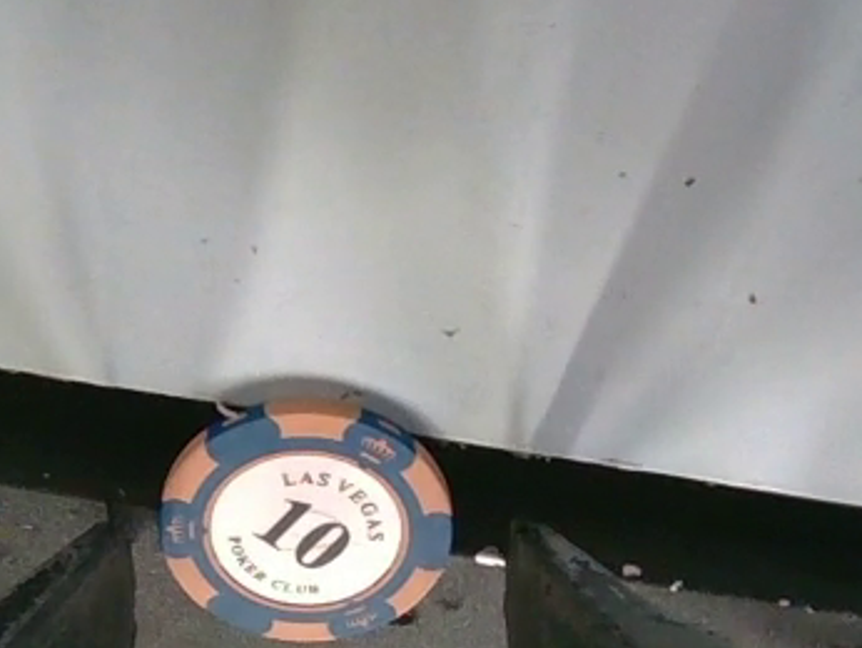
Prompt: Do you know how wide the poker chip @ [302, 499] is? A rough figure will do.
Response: About 4 centimetres

